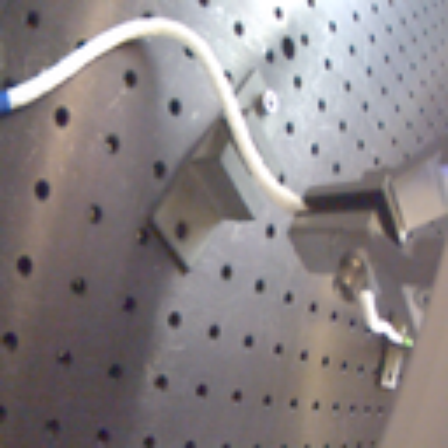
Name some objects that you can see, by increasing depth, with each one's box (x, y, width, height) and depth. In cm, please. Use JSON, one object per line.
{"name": "white cable", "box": [4, 18, 300, 196], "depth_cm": 13.3}
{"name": "metal angle bracket", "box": [154, 74, 126, 196], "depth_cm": 17.5}
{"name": "silver screw", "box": [262, 91, 18, 25], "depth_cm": 20.2}

